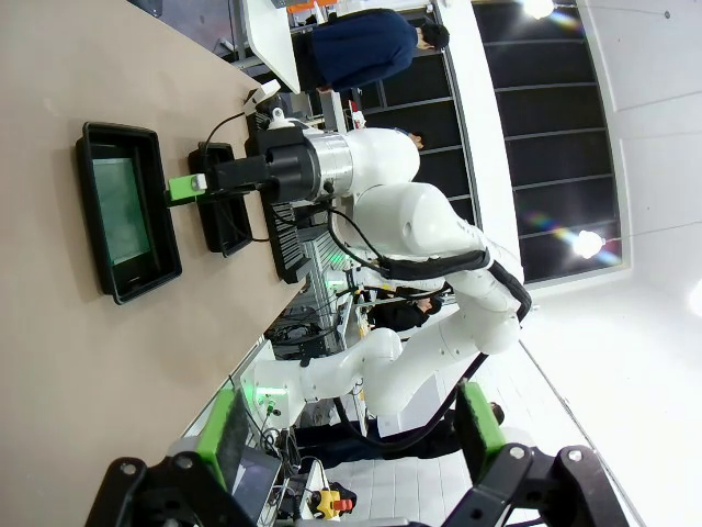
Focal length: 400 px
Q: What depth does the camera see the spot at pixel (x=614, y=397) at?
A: I'd estimate 276.9 centimeters.
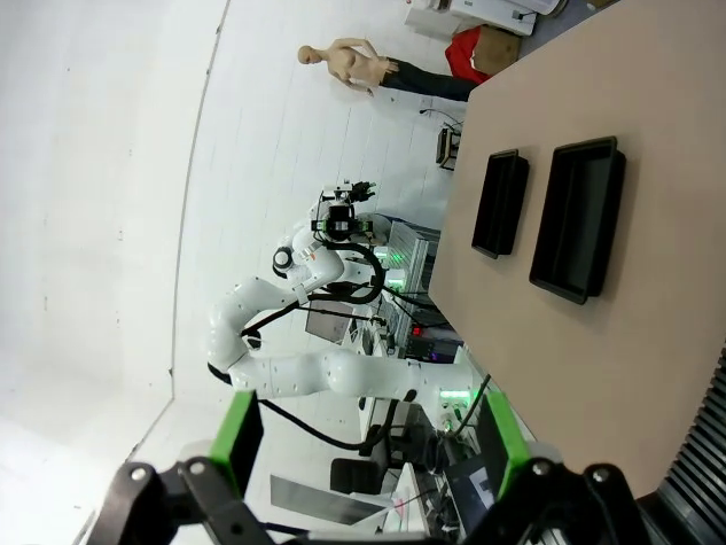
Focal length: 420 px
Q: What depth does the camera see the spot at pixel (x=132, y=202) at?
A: I'd estimate 356.5 centimeters.
